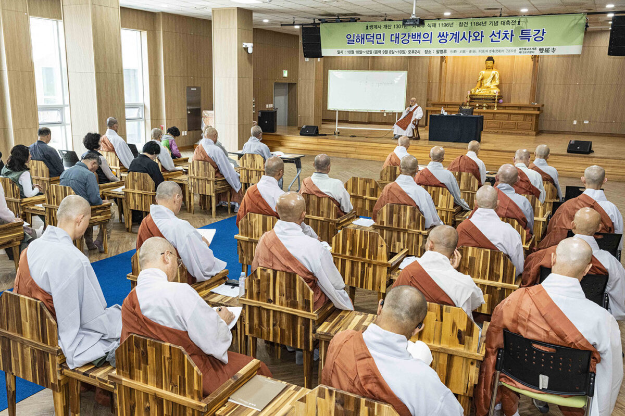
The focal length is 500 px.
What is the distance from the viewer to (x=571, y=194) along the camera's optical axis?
6473 mm

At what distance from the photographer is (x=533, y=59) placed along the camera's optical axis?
1633 cm

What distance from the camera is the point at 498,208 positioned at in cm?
504

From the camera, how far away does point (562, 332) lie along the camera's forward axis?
2.51m

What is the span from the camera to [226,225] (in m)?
7.43

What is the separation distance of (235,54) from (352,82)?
150 inches

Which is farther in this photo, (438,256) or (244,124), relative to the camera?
(244,124)

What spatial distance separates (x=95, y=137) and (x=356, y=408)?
229 inches

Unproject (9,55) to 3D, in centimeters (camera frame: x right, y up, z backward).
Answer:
(-580, 291, -955)

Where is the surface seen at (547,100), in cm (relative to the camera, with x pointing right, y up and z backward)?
(778, 357, -1655)

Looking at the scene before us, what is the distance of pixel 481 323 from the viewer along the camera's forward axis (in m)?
3.63

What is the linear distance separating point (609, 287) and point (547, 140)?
11821 mm

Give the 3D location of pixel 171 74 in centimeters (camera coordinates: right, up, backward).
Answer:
(-394, 372, -1392)

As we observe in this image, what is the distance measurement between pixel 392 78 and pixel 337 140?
7.51ft

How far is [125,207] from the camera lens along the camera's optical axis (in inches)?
271

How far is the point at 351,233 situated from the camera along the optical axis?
389 centimetres

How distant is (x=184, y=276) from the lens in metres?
3.53

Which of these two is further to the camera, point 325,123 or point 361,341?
point 325,123

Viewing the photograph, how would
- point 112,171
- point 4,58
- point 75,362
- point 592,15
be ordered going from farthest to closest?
point 592,15, point 4,58, point 112,171, point 75,362

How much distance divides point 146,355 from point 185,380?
211 mm

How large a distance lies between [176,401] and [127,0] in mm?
11282

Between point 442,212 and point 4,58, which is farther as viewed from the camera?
point 4,58

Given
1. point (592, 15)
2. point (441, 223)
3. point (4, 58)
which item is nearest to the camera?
point (441, 223)
